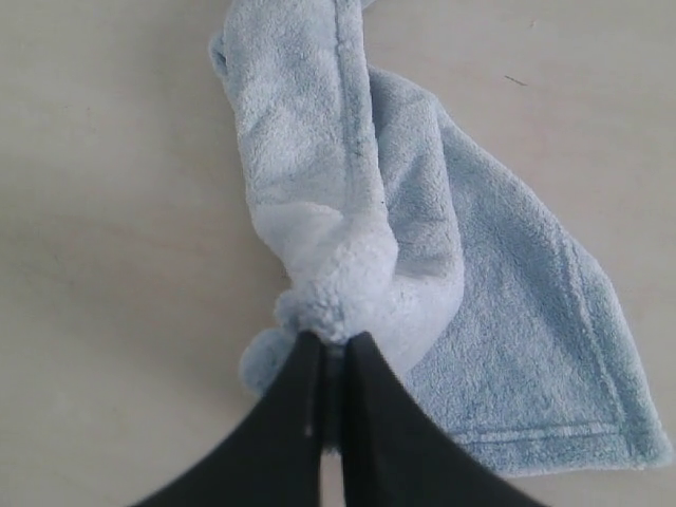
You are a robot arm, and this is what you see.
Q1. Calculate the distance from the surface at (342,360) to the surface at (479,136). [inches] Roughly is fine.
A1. 12 in

